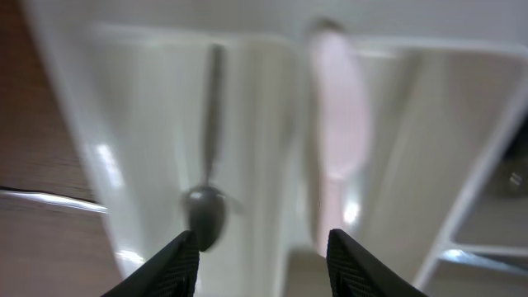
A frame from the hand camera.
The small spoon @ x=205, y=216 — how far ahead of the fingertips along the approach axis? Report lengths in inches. 3.0 in
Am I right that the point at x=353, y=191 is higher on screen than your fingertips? yes
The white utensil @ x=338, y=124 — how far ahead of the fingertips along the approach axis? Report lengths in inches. 1.6 in
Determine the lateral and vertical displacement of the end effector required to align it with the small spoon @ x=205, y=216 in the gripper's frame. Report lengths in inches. left 1.6 in and down 2.1 in
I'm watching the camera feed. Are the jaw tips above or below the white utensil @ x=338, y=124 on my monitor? below
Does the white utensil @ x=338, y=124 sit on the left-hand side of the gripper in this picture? no
